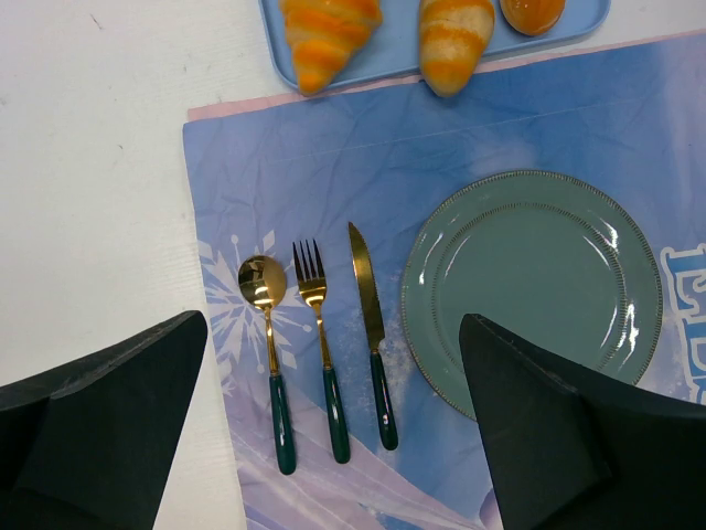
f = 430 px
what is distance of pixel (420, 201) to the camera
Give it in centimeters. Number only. 37.4
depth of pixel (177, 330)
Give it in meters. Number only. 0.125
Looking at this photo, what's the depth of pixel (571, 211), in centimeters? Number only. 36.7
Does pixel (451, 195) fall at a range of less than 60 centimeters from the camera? Yes.
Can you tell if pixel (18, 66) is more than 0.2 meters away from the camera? Yes.
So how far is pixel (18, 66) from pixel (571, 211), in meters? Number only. 0.499
